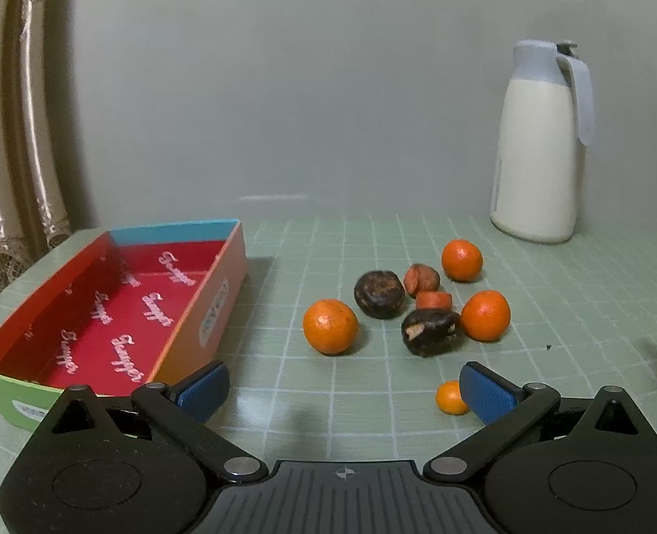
Which object, point (621, 246) or point (413, 482), has more distance to the camera?
point (621, 246)
Which one is less deep in the scene, point (291, 363) or point (150, 107)?
point (291, 363)
Estimate how far from the lens point (589, 303) is. Give it in centimeters.
~27.3 centimeters
Quick one: depth of point (589, 322) in centimeters?
~24.9 centimeters
